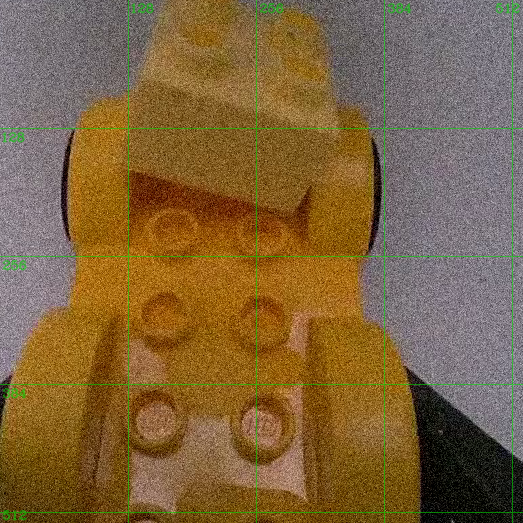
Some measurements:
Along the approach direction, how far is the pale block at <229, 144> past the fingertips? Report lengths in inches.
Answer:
0.4 inches
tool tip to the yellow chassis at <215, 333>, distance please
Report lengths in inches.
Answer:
0.6 inches
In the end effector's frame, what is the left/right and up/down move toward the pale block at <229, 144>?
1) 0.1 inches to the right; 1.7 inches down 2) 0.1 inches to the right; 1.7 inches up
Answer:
2)
